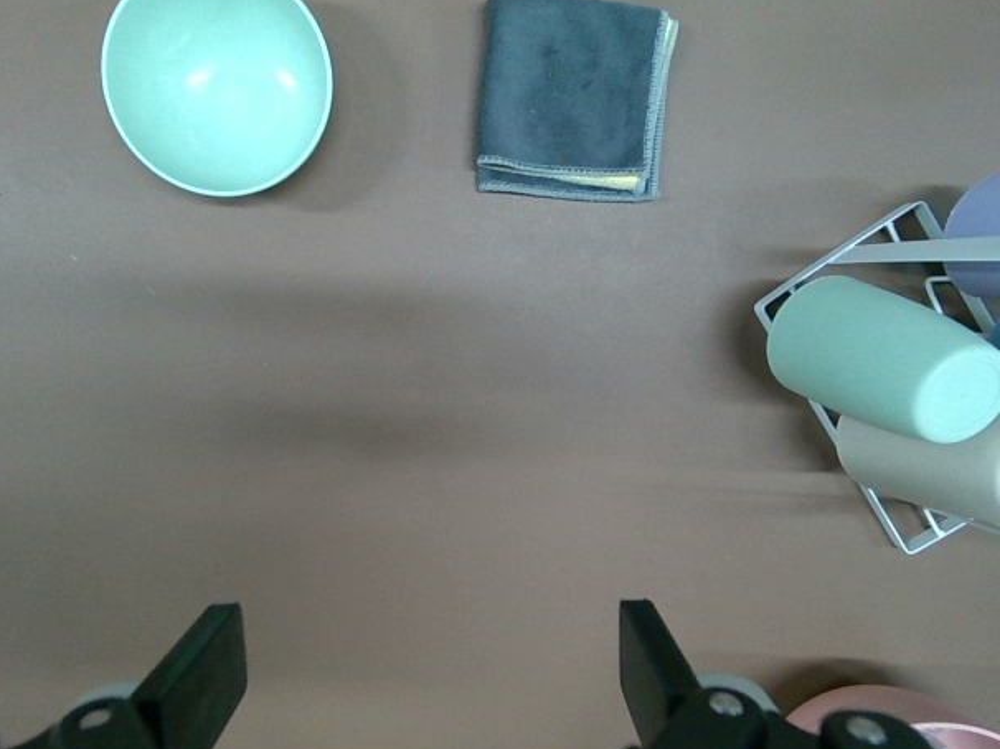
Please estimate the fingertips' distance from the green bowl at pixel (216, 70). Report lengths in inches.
Around 15.4 in, I'd say.
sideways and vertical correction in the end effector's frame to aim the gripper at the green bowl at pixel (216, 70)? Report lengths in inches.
Go 6.1 in left and 9.1 in up.
